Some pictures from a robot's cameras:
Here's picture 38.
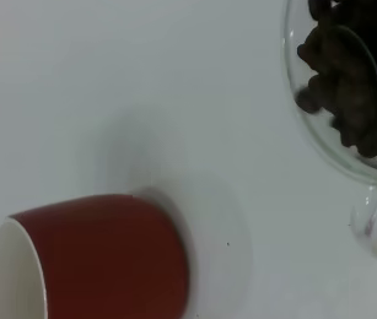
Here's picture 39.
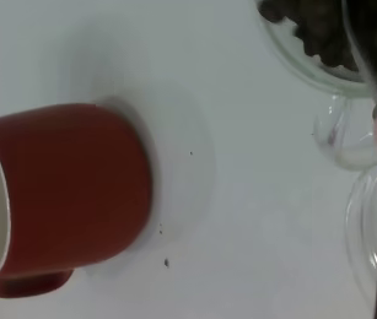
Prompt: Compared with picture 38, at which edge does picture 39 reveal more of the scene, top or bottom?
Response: bottom

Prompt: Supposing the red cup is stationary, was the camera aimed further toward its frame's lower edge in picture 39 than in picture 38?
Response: yes

